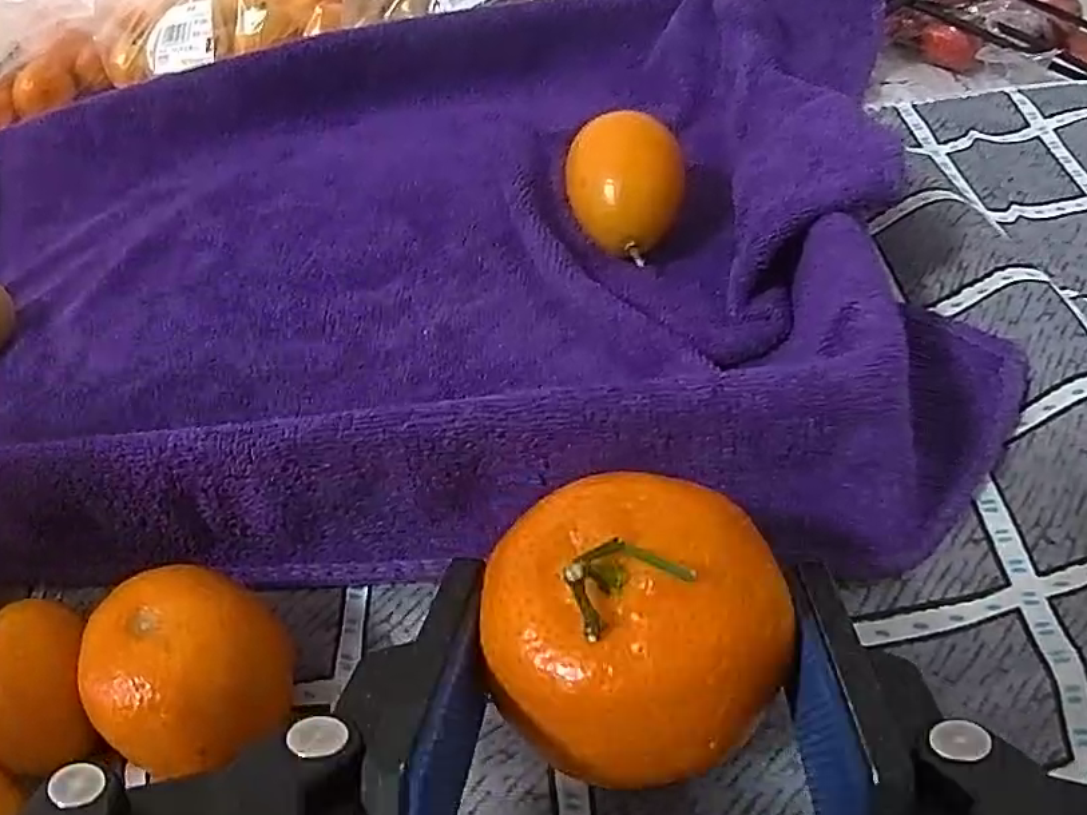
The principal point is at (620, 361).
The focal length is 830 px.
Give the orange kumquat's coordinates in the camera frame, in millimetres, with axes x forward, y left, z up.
(198, 3, 47)
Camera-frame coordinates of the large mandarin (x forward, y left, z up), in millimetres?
(92, 0, -29)
